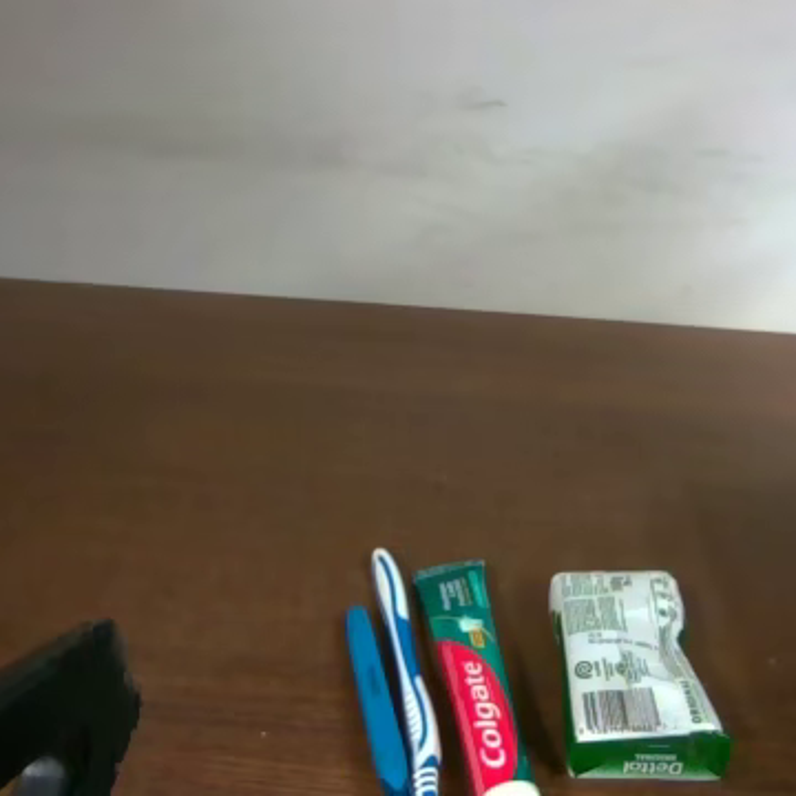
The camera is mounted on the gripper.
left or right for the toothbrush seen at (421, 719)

left

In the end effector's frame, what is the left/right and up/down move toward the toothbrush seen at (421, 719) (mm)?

It's 23 millimetres left and 149 millimetres down.

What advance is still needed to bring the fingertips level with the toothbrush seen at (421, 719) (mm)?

114 millimetres.

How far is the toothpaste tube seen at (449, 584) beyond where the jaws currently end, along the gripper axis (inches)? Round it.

Something like 7 inches.

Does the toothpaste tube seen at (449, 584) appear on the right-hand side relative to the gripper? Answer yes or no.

No

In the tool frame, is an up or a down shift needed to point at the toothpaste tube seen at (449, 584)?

Move the gripper down.

